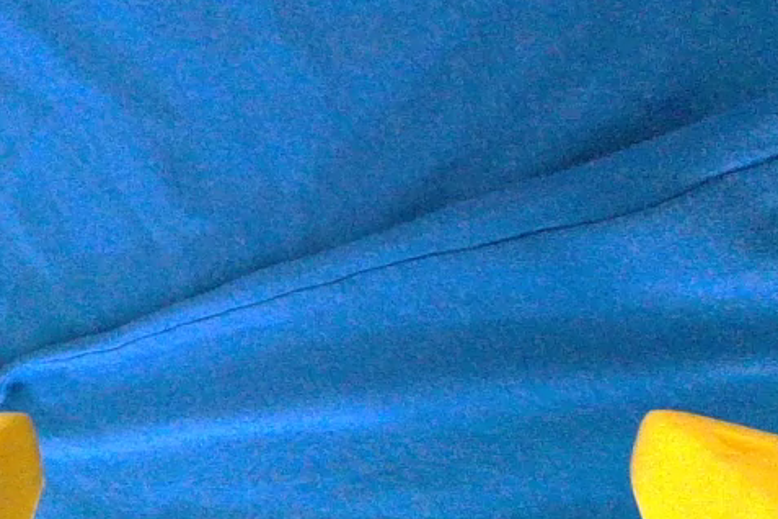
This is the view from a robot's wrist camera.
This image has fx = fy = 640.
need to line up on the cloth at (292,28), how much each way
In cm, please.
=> Move the gripper 1.1 cm left and 4.0 cm up.
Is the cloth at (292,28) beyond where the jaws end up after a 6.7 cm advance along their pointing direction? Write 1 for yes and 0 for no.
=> 1
